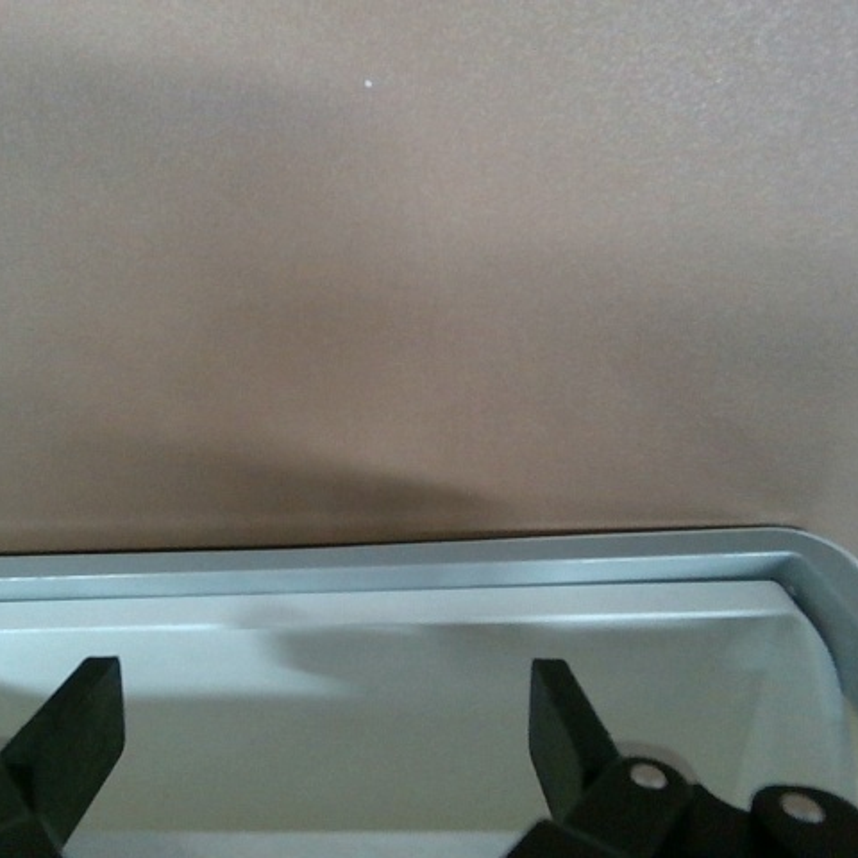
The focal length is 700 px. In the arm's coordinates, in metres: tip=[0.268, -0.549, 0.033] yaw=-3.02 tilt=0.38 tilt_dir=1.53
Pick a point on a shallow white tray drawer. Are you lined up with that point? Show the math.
Shallow white tray drawer: pixel (328, 567)
Going straight down, the gripper lands at: (334, 647)
Gap right in the image ≈ -0.003 m
Gap up in the image ≈ 0.015 m
Image right, in the arm's axes = (cos(yaw), sin(yaw)) = (cos(-3.02), sin(-3.02)) = (-0.993, -0.121)
Image up, in the arm's axes = (-sin(yaw), cos(yaw)) = (0.121, -0.993)
Move = gap right * image right + gap up * image up = -0.003 * (-0.993, -0.121) + 0.015 * (0.121, -0.993) = (0.005, -0.015) m
Goal = tip + move = (0.268, -0.549) + (0.005, -0.015) = (0.273, -0.564) m
Distance to move = sqrt(0.005^2 + (-0.015)^2) = 0.016 m
Lined up (within 0.02 m)? 0.016 < 0.02, so yes
